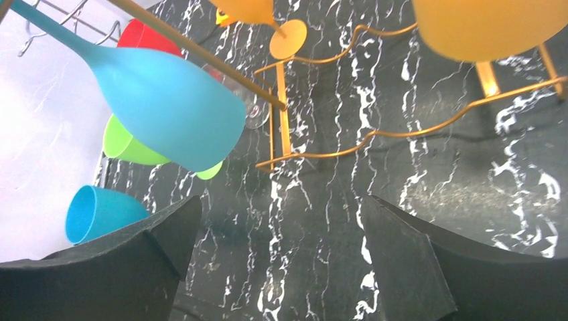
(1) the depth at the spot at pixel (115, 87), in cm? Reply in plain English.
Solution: Along the camera's viewing axis, the spot at pixel (115, 87) is 19.8 cm out.
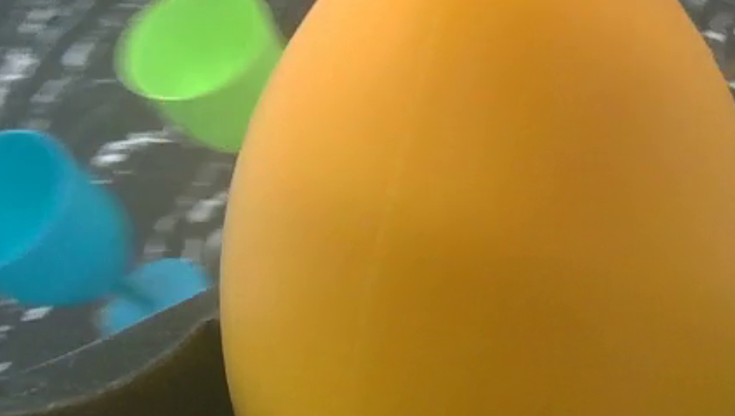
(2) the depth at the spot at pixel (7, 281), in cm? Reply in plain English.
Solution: Along the camera's viewing axis, the spot at pixel (7, 281) is 40.9 cm out.
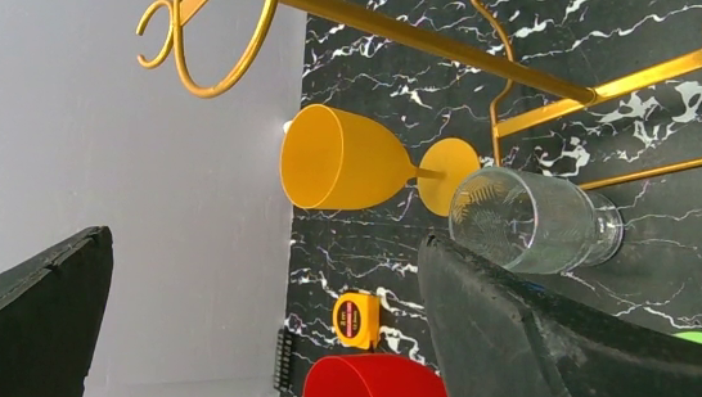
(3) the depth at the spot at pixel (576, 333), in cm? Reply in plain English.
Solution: Along the camera's viewing axis, the spot at pixel (576, 333) is 8.6 cm out.
